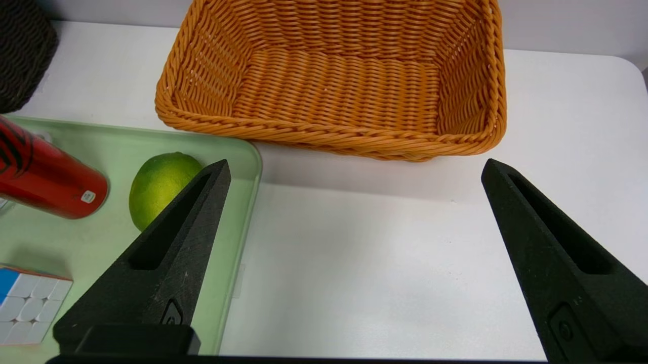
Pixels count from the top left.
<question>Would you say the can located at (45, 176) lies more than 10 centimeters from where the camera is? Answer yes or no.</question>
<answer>yes</answer>
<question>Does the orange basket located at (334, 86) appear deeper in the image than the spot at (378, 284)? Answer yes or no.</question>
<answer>yes</answer>
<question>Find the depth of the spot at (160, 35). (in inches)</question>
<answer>17.2</answer>
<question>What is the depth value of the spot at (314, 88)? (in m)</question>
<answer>0.373</answer>
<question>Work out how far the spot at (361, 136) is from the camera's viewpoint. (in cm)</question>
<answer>25.7</answer>
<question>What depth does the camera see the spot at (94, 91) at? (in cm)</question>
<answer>40.3</answer>
